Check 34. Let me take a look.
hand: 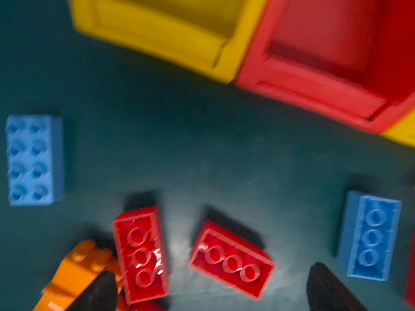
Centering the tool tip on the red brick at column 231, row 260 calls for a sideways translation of 2 centimetres right.
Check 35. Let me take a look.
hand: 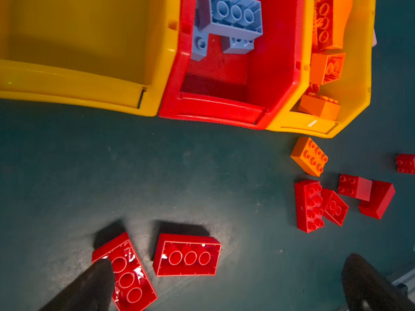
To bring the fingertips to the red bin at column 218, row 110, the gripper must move 0 centimetres left, 1 centimetre up and 14 centimetres forward.
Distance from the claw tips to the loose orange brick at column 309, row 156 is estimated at 24 centimetres.
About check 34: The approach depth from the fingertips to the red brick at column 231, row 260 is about 8 centimetres.
